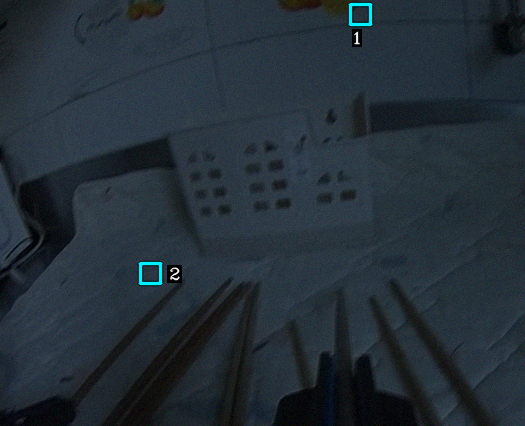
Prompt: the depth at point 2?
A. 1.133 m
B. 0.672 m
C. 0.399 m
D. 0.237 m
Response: C. 0.399 m

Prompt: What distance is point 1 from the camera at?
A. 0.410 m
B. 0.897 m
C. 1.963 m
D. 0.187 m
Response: A. 0.410 m

